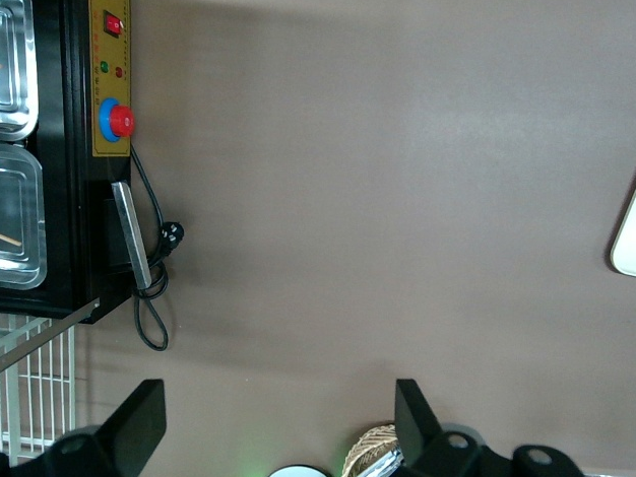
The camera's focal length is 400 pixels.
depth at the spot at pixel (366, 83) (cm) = 55.3
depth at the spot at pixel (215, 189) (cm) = 59.6
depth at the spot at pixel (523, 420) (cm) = 66.0
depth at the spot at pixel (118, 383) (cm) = 68.6
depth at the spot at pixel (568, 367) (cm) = 63.6
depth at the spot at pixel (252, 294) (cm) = 63.2
